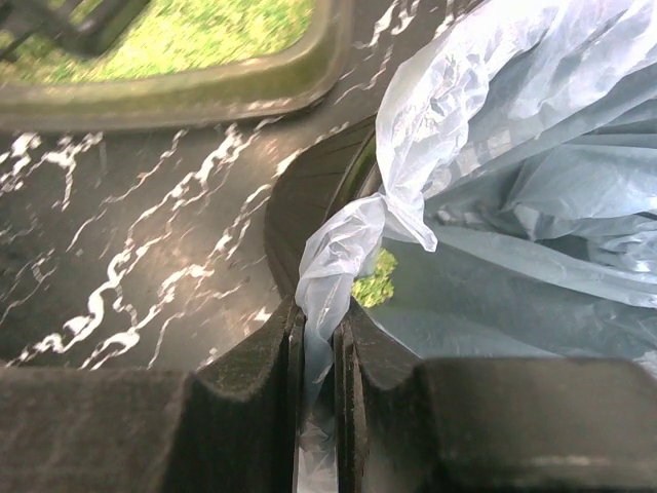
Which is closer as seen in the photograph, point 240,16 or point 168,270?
point 240,16

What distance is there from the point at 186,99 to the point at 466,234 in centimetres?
23.2

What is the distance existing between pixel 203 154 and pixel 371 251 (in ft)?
1.035

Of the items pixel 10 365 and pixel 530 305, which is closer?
pixel 530 305

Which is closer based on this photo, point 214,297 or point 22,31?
point 22,31

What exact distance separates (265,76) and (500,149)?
0.194 metres

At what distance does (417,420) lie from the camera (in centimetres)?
3.1

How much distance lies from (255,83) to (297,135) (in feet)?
0.334

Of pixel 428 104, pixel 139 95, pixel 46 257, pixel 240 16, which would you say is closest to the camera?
pixel 428 104

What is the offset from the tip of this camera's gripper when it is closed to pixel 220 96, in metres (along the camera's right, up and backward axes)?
(-0.076, 0.136, -0.162)

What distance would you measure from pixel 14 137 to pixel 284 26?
0.267 metres

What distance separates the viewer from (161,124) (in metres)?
0.328

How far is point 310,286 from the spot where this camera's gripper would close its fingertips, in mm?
33

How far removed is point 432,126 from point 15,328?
1.477 feet

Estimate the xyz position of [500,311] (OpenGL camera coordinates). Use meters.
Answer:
(0.130, -0.047, -0.306)

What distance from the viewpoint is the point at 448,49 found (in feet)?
0.348

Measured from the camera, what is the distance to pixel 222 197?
0.400 meters

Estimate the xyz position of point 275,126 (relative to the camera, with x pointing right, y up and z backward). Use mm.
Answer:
(-53, 122, -397)

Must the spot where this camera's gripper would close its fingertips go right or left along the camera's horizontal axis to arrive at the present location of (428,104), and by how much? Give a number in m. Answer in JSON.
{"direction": "right", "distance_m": 0.035}

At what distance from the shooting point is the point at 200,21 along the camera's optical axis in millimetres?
352

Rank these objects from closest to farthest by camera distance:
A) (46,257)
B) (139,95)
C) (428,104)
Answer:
(428,104) → (139,95) → (46,257)

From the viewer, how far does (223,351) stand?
0.094 meters

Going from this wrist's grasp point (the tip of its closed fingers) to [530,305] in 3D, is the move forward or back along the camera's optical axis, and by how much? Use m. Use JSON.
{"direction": "forward", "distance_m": 0.156}

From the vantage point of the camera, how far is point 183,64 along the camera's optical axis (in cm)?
35.2

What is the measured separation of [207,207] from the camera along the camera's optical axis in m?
0.400

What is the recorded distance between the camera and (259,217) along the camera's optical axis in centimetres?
40.8

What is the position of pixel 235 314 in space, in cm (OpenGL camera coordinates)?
(-9.8, -6.7, -42.0)
